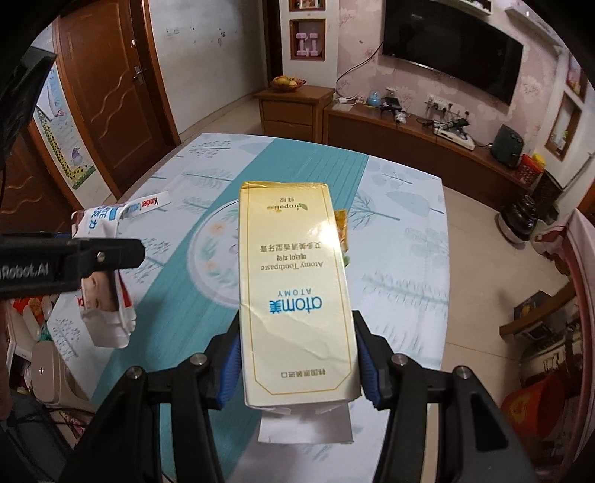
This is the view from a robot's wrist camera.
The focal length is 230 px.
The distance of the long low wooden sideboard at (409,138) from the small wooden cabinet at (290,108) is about 81.5 cm.
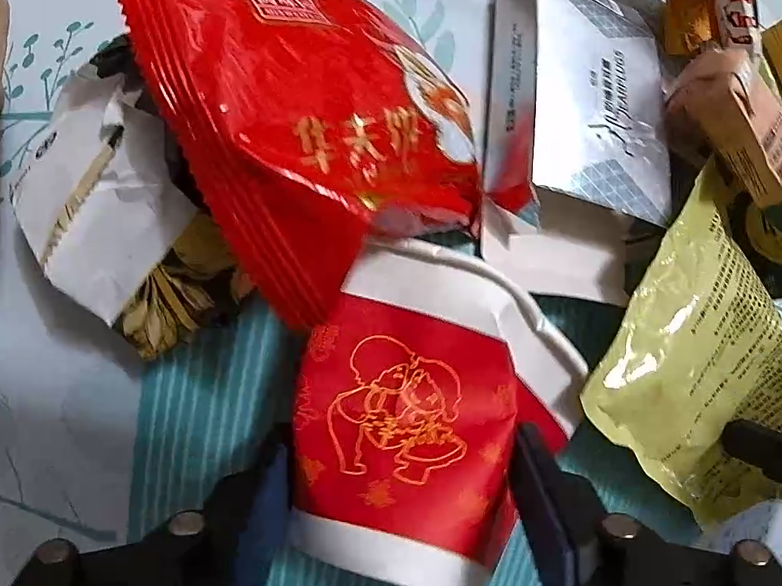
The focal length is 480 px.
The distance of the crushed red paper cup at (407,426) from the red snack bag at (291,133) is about 6.4 cm.
